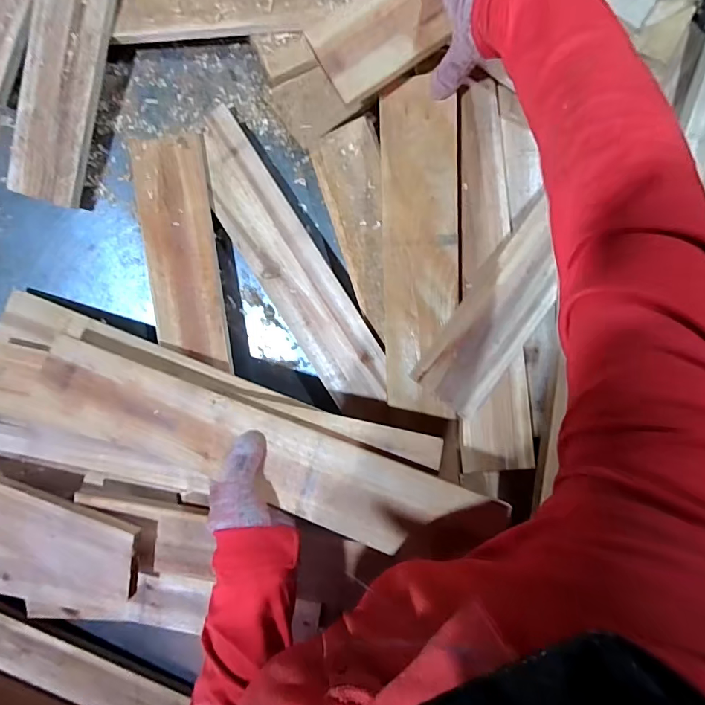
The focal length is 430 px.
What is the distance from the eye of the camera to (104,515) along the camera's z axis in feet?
1.550

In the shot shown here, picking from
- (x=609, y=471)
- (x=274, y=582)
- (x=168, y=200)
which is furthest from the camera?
(x=168, y=200)

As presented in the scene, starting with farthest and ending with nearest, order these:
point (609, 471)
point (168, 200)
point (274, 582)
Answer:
point (168, 200) > point (274, 582) > point (609, 471)

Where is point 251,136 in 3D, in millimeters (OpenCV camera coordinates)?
(-121, -259, 510)

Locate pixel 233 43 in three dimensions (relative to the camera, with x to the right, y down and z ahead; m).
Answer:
(-0.141, -0.364, 0.502)

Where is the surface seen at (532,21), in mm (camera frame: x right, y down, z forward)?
(127, -233, 300)

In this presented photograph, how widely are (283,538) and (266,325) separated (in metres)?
0.254

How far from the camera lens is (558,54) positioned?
285 millimetres

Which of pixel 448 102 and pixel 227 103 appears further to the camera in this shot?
pixel 227 103

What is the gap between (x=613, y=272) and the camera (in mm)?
237

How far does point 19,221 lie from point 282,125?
351 millimetres

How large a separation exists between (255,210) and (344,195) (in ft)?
0.343

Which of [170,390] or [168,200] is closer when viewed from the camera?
[170,390]

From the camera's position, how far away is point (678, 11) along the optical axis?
40.8cm

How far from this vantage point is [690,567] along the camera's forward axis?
155mm

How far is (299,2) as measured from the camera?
1.492ft

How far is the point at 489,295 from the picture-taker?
0.437 metres

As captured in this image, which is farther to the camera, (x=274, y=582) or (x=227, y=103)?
(x=227, y=103)

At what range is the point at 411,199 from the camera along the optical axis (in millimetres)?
446

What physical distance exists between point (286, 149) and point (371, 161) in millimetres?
109

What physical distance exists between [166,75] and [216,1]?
0.101 m

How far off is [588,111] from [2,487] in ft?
2.182

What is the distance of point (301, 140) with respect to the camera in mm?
492
